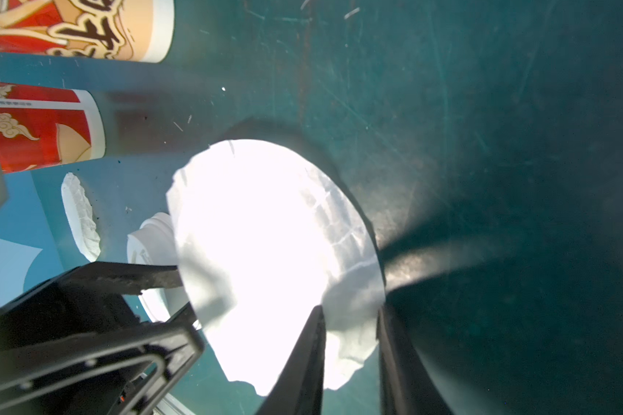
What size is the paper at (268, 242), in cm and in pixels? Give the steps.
True size ≈ 11.4 cm
Endpoints: (225, 141), (332, 389)
Apparent size = √((332 - 225)² + (389 - 141)²) = 270 px
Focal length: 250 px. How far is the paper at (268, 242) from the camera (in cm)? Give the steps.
Distance from the camera = focal length · true size / apparent size = 250 · 11.4 / 270 = 10.6 cm
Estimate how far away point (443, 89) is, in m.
0.071
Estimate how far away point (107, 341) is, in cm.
9.7
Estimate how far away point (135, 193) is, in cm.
21.1
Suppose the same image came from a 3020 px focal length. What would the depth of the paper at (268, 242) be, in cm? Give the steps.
Distance from the camera = focal length · true size / apparent size = 3020 · 11.4 / 270 = 127.5 cm
